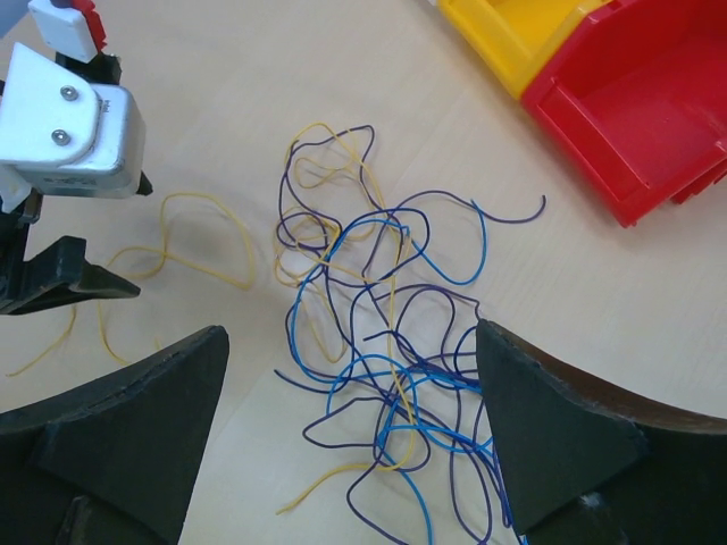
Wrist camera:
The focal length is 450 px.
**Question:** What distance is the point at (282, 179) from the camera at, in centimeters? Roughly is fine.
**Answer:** 37

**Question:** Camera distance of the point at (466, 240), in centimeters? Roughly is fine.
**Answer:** 33

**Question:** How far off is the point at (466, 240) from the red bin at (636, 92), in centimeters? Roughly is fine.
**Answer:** 17

